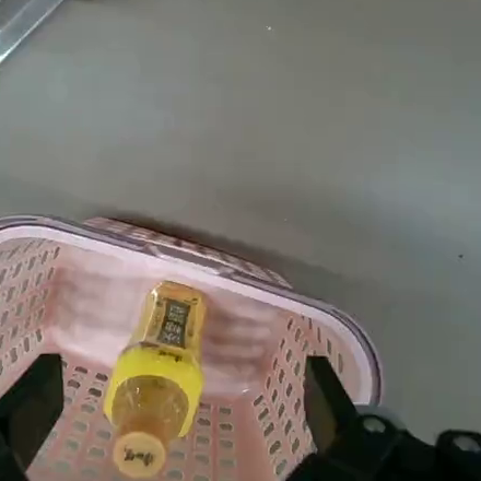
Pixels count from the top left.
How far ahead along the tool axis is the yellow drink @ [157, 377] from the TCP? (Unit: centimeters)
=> 10.5 centimeters
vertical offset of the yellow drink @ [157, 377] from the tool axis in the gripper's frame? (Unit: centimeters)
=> 6.0 centimeters down
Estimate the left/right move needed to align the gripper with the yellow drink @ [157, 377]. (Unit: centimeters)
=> 2.6 centimeters to the left
